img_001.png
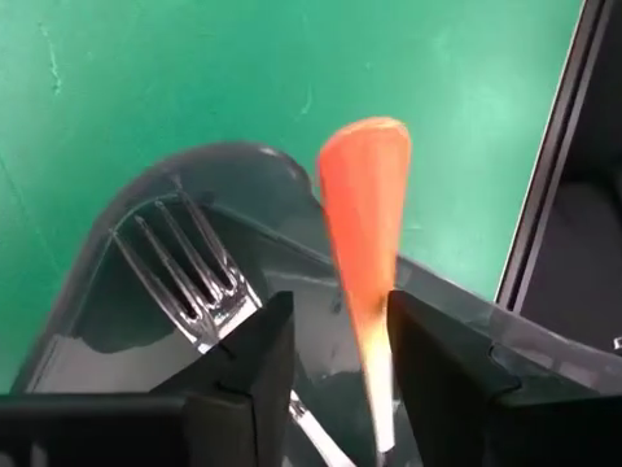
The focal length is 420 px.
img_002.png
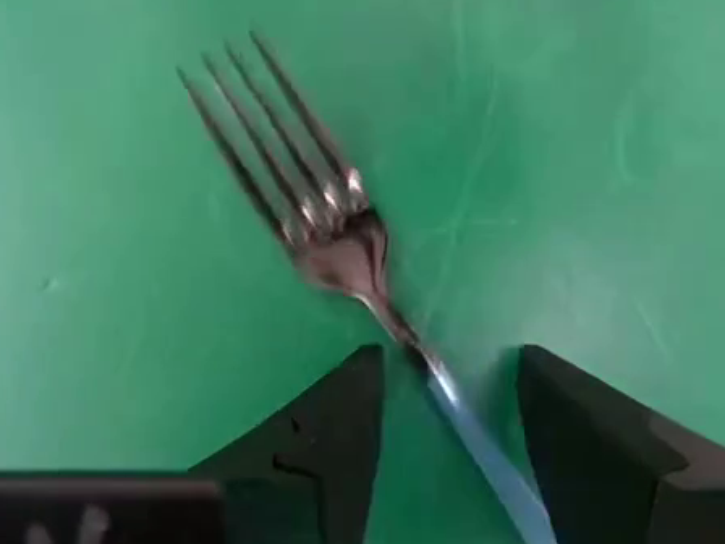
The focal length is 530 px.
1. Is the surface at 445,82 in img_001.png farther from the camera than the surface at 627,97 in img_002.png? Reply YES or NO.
YES.
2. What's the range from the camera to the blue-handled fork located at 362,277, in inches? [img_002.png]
4.4
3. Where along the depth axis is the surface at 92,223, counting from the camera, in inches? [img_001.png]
4.9
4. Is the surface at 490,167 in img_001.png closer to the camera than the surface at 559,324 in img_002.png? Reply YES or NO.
NO.
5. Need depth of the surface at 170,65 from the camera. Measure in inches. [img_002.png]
4.9
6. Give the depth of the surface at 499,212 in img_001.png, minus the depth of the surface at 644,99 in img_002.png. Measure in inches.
3.8
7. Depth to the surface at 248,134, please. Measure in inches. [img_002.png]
4.7
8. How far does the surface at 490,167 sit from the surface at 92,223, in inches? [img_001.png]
7.0
